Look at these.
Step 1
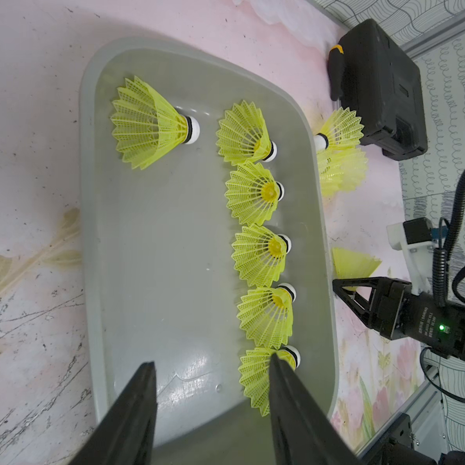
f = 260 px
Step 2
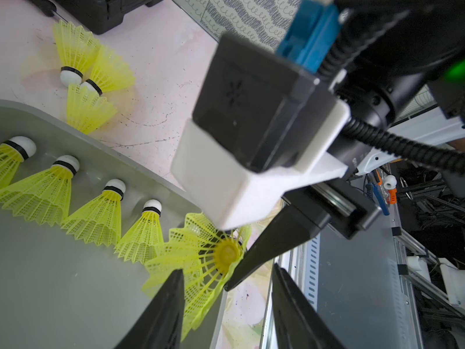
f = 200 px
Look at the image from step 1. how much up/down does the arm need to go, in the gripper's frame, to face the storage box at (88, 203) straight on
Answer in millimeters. 28 millimeters up
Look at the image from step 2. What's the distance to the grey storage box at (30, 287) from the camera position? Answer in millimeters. 213 millimeters
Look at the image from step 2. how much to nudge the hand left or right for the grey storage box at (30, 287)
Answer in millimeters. 217 millimeters to the left
